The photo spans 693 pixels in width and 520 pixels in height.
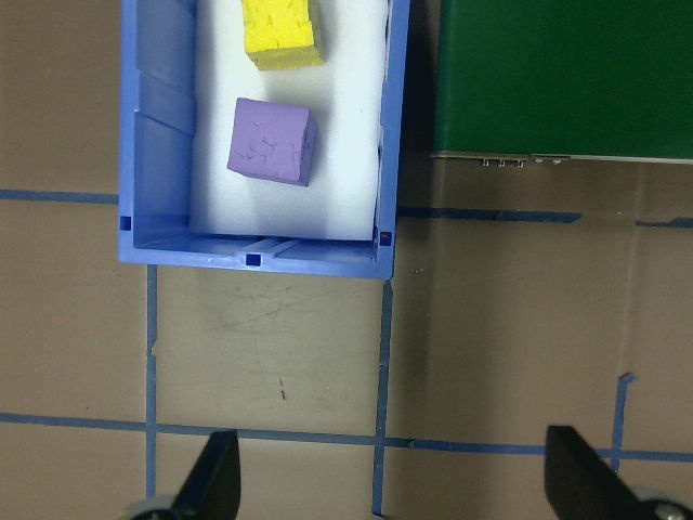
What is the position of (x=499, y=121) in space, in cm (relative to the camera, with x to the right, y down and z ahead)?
(12.8, -11.9, 43.1)

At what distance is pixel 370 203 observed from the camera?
0.48m

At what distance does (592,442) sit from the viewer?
0.56 metres

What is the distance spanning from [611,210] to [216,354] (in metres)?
0.46

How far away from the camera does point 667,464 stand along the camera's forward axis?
0.56m

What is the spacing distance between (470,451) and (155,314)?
392 millimetres

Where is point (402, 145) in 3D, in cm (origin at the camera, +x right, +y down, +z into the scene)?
(5.4, -12.1, 52.7)

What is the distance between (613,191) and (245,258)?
0.39 metres

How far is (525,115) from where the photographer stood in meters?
0.43

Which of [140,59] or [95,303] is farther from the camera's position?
[95,303]

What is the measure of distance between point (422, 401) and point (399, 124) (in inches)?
12.65

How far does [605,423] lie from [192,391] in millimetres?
470

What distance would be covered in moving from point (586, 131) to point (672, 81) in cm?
8.0

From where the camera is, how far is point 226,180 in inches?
19.12

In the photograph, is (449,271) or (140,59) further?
(449,271)

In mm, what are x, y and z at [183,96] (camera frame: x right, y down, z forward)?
(-152, -149, 456)

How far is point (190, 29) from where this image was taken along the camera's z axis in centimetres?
46.3

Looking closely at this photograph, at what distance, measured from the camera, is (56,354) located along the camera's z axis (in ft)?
1.92

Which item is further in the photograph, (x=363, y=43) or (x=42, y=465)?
(x=42, y=465)

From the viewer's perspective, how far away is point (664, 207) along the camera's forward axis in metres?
0.52

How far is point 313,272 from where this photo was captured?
0.40 meters
